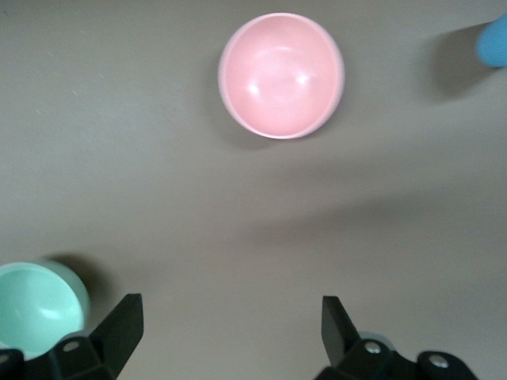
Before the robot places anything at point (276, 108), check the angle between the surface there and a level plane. 19 deg
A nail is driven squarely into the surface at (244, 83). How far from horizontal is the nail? 46 deg
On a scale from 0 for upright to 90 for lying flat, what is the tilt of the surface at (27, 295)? 61 deg
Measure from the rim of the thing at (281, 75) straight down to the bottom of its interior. 4.1 cm
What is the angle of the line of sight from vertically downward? 11 deg
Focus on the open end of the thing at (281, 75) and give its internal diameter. 12.8 cm
